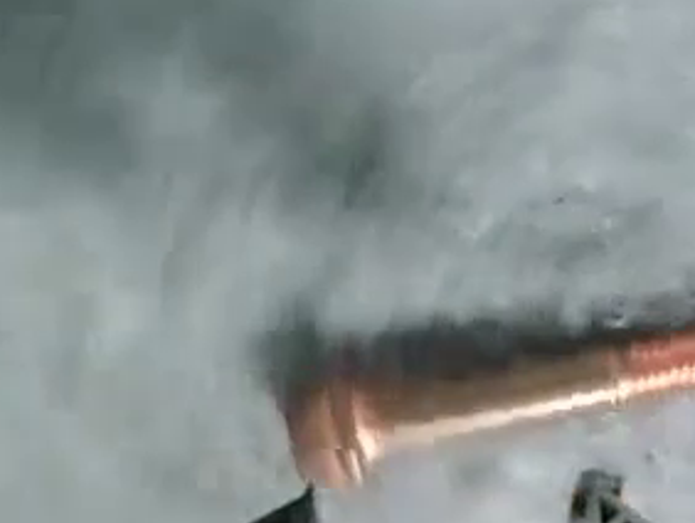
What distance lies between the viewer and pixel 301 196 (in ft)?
0.493

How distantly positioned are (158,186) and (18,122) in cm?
2.0

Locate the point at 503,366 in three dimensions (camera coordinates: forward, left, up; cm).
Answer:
(15.6, -2.2, -1.5)

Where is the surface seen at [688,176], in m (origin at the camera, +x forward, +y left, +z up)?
(0.146, -0.044, 0.011)

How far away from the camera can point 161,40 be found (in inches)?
5.72

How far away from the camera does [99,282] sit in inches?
6.15

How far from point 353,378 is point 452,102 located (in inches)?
1.61

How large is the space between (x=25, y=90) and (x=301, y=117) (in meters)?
0.036

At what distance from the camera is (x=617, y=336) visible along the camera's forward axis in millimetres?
154

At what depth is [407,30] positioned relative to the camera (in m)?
0.143

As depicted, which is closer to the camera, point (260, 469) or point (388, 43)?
point (388, 43)

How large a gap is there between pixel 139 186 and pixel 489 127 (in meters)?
0.047

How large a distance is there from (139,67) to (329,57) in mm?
25

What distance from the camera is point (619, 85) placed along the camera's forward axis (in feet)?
0.470

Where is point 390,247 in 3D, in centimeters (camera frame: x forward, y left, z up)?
(15.2, -0.6, 0.2)

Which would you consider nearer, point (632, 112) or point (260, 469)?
point (632, 112)

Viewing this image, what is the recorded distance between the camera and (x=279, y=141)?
148 mm

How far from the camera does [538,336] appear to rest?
0.507 ft

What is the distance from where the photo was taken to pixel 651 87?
0.470 feet

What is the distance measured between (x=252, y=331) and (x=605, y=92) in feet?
0.188
